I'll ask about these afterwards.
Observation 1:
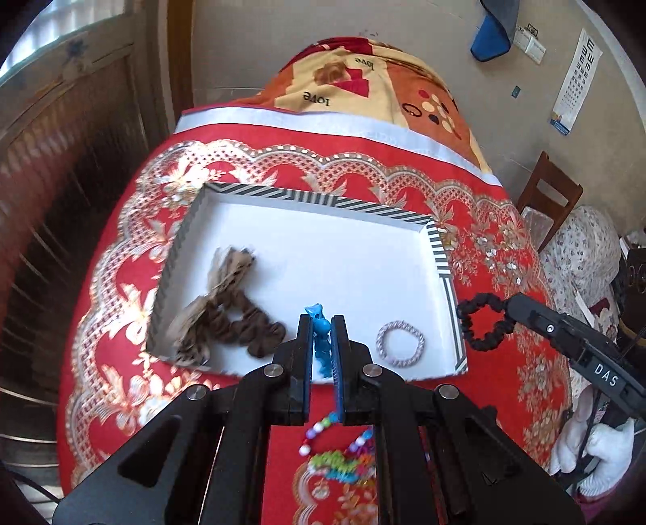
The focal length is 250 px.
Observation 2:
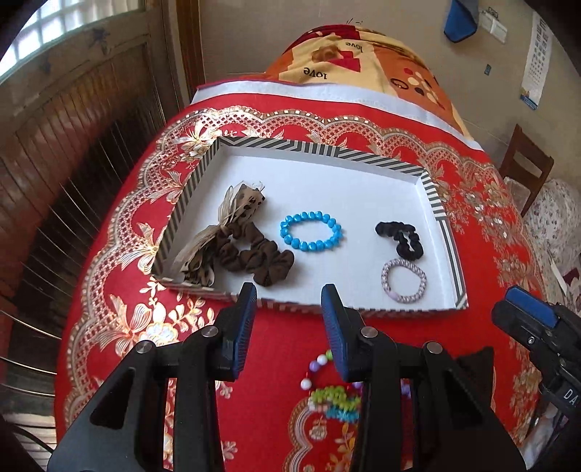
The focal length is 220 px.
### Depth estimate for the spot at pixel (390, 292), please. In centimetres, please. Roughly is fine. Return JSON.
{"estimate_cm": 22}

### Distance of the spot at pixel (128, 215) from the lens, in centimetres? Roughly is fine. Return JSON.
{"estimate_cm": 26}

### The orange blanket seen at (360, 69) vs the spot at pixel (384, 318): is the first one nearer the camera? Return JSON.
{"estimate": false}

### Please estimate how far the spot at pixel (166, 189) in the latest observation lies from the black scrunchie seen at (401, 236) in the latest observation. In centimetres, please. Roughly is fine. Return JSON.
{"estimate_cm": 32}

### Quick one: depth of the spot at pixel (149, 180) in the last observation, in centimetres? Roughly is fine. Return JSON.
{"estimate_cm": 30}

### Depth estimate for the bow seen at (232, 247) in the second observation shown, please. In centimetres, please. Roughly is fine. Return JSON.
{"estimate_cm": 21}

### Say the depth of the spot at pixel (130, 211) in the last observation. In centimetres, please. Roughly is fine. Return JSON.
{"estimate_cm": 26}

